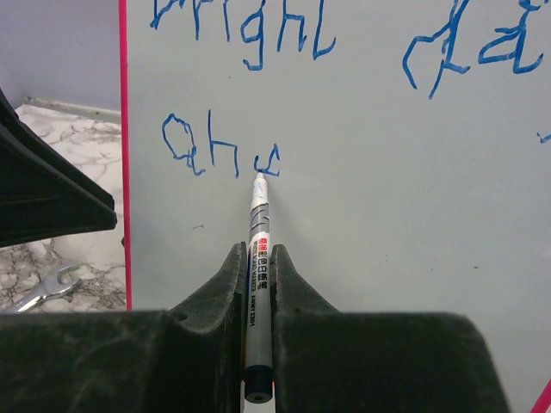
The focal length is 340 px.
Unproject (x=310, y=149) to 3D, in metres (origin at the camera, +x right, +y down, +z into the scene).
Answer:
(0.017, -0.032, 0.178)

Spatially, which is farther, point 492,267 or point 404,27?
point 492,267

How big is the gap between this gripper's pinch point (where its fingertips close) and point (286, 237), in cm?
5.5

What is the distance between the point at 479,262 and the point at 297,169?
0.337ft

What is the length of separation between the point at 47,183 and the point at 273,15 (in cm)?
15.7

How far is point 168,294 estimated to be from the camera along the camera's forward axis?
26.5 cm

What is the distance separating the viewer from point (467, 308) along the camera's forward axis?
0.175 m

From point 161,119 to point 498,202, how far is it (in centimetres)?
18.9

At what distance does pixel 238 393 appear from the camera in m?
0.093

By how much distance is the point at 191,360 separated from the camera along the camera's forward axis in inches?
1.95

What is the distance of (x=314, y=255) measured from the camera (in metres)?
0.200

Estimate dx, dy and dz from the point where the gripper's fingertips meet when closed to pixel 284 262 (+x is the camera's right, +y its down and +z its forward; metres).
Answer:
(0.008, 0.000, -0.026)

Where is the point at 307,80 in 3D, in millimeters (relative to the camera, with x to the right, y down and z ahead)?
(15, -64, 166)

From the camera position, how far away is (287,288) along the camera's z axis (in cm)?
9.7

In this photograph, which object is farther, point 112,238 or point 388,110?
point 112,238

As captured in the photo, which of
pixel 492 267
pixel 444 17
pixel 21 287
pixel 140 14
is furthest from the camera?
pixel 21 287

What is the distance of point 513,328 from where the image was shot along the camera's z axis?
0.169 m

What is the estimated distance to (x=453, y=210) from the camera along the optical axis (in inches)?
6.34

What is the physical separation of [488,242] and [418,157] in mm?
53

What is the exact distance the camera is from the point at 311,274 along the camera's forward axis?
20.6 centimetres

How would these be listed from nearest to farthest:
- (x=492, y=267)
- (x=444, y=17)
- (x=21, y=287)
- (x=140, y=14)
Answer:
(x=444, y=17) < (x=492, y=267) < (x=140, y=14) < (x=21, y=287)

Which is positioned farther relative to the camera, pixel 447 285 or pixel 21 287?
pixel 21 287

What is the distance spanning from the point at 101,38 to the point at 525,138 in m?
0.626

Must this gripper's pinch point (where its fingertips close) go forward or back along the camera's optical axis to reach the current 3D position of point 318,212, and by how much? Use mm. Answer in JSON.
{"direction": "forward", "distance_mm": 40}

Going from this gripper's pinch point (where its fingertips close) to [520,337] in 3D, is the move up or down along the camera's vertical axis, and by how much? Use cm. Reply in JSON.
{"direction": "down", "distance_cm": 4.6}

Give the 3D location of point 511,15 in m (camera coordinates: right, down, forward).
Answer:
(0.090, -0.074, 0.128)
